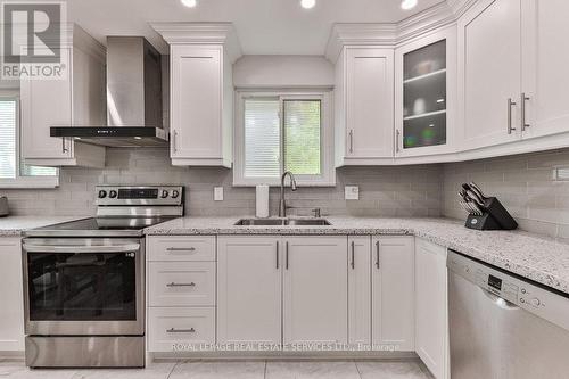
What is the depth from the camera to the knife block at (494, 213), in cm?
177.4
